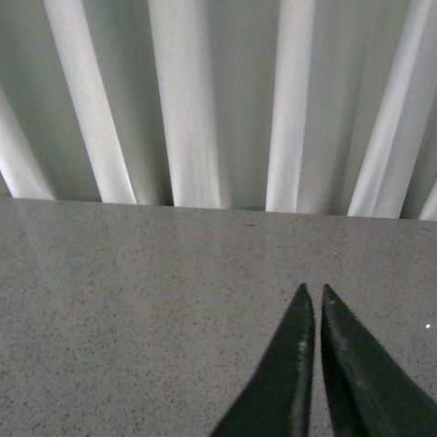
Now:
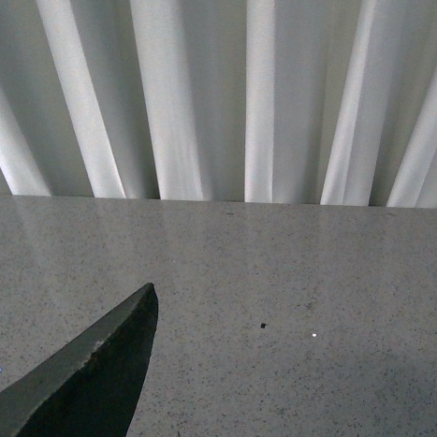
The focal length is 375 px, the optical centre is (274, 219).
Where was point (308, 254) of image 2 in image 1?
[339, 277]
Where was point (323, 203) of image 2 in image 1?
[351, 215]
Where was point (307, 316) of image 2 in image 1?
hidden
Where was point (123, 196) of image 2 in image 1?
[134, 201]
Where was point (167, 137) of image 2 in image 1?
[183, 140]
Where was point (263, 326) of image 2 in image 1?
hidden
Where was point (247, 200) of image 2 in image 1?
[269, 210]
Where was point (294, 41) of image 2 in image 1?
[332, 38]
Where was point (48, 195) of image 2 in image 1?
[51, 198]
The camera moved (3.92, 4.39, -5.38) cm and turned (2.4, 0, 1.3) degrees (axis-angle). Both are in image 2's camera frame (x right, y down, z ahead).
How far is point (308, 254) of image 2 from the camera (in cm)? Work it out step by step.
In image 1: (339, 277)
Lens distortion: small
Without the rotation = (339, 277) rotated by (-2.4, 0, -1.3) degrees = (341, 292)
Shift in y = 292 - 254 = 38 px
Pixels from centre = 292 - 219 = 73 px
Depth = (focal length * move down - pixels from centre * move ahead) / shift = (375 * 4.39 - 73 * (-5.38)) / 38 = (1646.25 - (-392.74)) / 38 = 2038.99 / 38 = 53.7 cm
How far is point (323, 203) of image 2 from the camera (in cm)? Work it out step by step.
In image 1: (351, 215)
Lens distortion: small
Without the rotation = (351, 215) rotated by (-2.4, 0, -1.3) degrees = (351, 229)
Shift in x = 351 - 323 = 28 px
Pixels from centre = 351 - 274 = 77 px
Depth = (focal length * move right - pixels from centre * move ahead) / shift = (375 * 3.92 - 77 * (-5.38)) / 28 = (1470 - (-414.26)) / 28 = 1884.26 / 28 = 67.3 cm
